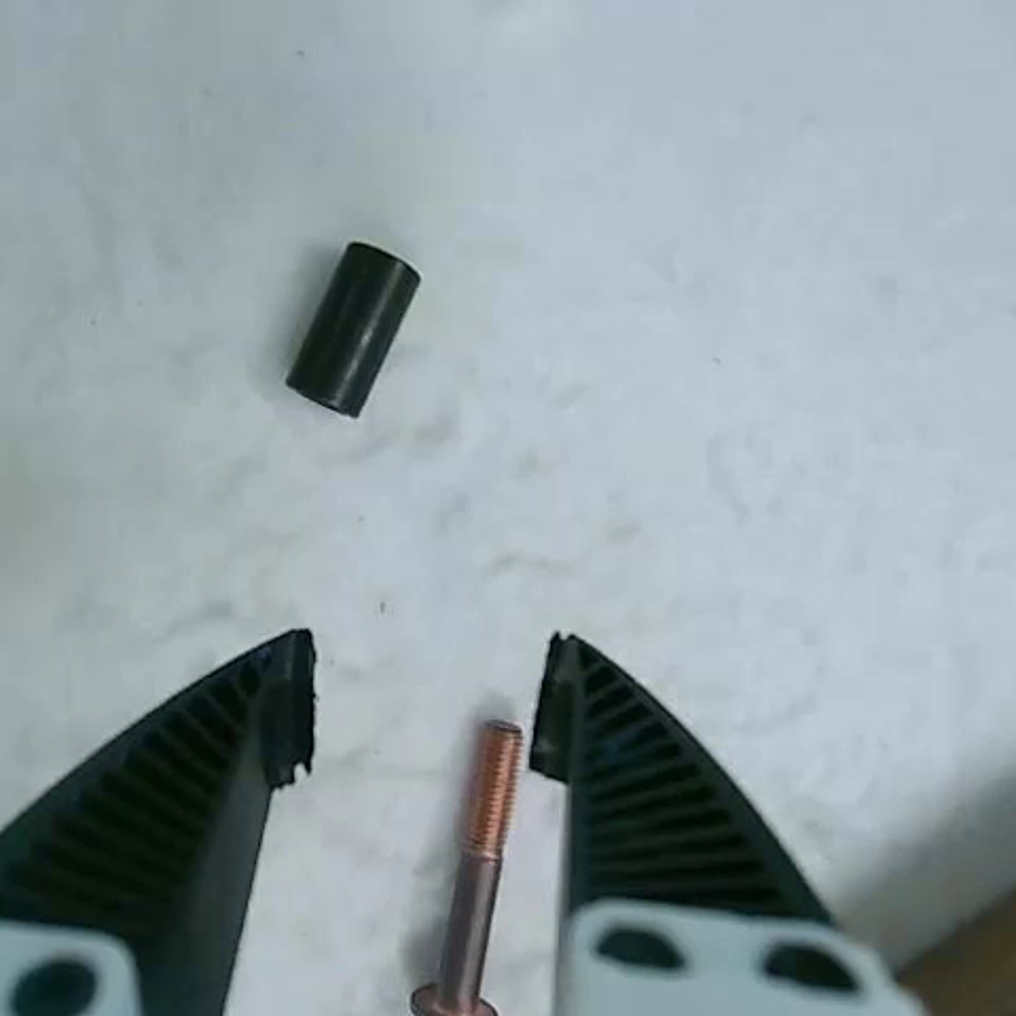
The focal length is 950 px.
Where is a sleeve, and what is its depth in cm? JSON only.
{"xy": [356, 327], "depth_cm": 19.9}
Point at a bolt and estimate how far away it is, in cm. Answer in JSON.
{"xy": [473, 892], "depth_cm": 21.8}
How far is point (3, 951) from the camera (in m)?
0.073
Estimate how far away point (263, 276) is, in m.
0.212
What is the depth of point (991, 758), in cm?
23.4
